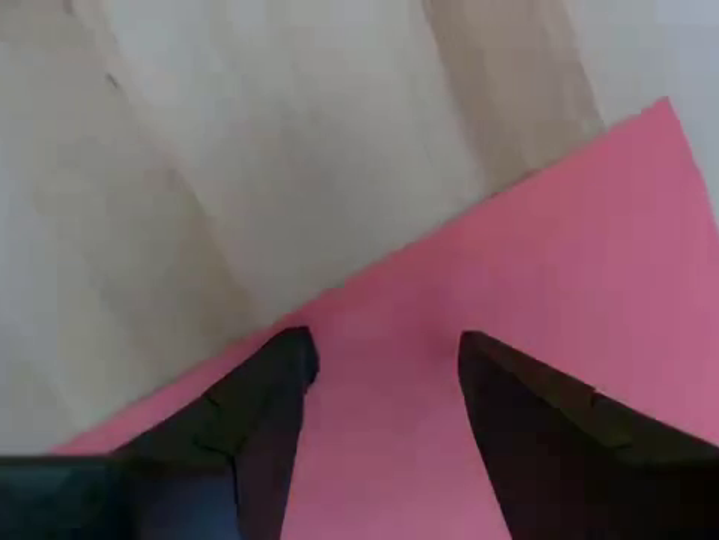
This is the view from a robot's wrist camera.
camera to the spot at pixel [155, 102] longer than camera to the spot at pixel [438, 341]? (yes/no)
No.

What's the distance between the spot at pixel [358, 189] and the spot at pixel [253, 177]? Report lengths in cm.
2.2 centimeters.

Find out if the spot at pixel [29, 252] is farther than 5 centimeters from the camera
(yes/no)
Yes.

